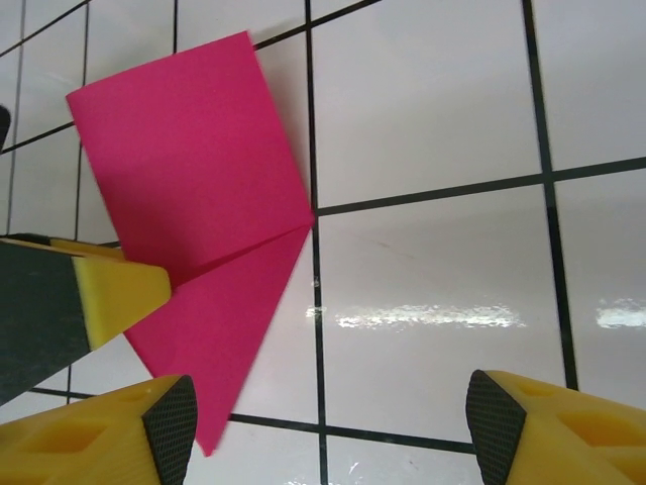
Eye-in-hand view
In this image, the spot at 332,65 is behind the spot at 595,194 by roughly 0.058 meters.
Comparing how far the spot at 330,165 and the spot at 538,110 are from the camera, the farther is the spot at 330,165.
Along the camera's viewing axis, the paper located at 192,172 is 0.186 meters out.
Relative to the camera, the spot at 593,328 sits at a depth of 0.136 meters.
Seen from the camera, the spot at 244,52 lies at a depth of 0.188 meters.
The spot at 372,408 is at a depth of 0.170 meters.
